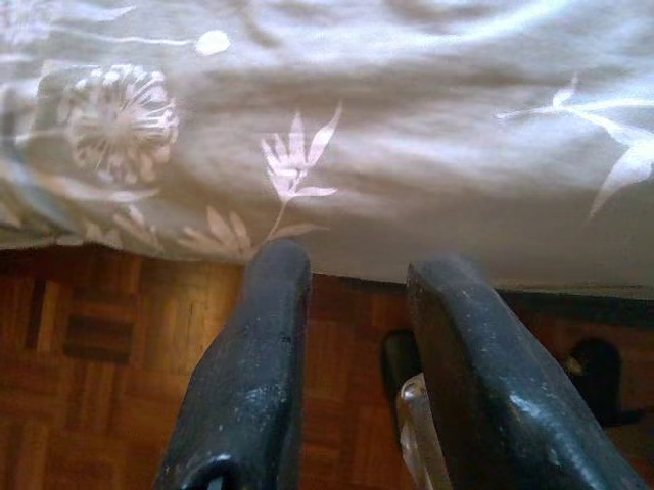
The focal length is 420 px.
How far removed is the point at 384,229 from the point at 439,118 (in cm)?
7.3

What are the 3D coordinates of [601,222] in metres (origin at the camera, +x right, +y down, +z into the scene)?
(0.156, -0.013, 0.235)

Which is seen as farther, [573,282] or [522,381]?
[573,282]

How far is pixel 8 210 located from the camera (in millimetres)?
307

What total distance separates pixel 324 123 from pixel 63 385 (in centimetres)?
78.4

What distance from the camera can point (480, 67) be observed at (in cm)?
23.6

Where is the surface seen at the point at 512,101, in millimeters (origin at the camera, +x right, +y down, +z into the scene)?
(105, -82, 236)

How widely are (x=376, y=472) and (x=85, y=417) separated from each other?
532mm

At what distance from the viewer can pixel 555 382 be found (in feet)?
0.193

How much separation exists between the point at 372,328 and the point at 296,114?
48.0 centimetres

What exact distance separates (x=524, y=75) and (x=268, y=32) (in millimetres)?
154

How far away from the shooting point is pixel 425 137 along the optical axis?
24.3 cm

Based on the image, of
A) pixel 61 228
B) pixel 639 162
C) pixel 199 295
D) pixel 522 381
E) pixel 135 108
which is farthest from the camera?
pixel 199 295

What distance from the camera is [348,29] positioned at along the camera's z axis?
24.7cm

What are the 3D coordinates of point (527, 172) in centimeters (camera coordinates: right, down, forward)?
(11.3, -4.1, 23.3)

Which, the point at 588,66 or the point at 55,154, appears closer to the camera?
the point at 588,66

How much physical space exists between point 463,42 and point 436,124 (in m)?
0.048

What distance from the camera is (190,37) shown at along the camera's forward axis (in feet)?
0.857

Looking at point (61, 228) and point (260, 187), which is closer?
point (260, 187)

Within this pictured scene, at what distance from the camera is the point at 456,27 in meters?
0.238

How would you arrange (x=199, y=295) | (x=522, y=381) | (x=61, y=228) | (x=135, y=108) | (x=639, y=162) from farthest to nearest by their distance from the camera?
(x=199, y=295) > (x=61, y=228) > (x=135, y=108) > (x=639, y=162) > (x=522, y=381)

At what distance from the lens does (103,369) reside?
0.750 m

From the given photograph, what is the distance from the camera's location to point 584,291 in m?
0.304
